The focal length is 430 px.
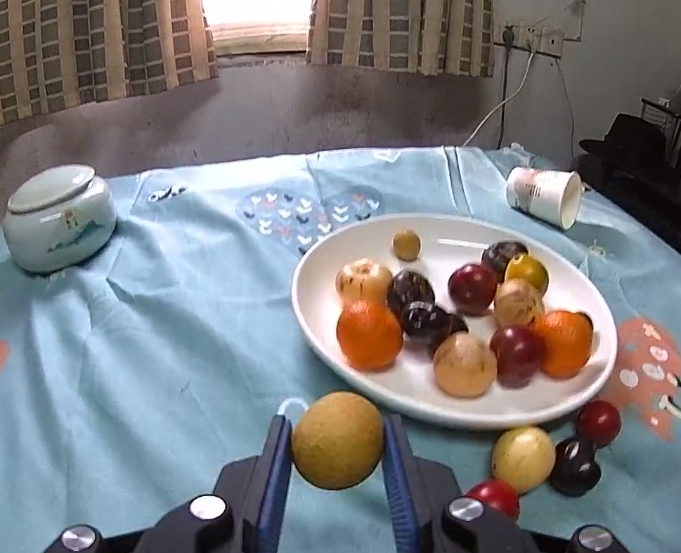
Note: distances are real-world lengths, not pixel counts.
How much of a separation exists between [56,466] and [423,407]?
22.8cm

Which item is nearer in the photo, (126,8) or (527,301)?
(527,301)

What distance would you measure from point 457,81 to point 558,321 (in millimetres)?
1000

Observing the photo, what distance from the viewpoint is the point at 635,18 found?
99.7 cm

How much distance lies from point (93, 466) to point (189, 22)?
92.1cm

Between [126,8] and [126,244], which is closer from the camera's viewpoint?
[126,244]

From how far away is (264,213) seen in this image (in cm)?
47.6

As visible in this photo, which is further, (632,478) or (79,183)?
(79,183)

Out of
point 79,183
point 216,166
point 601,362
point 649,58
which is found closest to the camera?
point 601,362

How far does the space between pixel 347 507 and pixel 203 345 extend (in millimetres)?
160

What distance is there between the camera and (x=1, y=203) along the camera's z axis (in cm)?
91.8

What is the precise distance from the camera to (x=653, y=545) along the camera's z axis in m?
0.17

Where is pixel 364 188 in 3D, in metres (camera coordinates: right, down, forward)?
(0.029, -0.106, 0.514)

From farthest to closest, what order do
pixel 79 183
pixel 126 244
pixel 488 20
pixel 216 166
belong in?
pixel 488 20 → pixel 216 166 → pixel 126 244 → pixel 79 183

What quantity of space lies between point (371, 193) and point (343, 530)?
1.278 feet

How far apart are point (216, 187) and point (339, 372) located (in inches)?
14.20

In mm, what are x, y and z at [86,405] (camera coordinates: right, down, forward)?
(-174, 84, 249)

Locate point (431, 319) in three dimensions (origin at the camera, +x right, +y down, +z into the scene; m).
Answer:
(0.058, 0.026, 0.267)

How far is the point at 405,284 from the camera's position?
31.4 cm

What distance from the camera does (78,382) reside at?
0.866 ft

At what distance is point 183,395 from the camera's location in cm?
26.7

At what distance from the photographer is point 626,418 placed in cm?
25.1

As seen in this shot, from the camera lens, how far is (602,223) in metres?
0.48
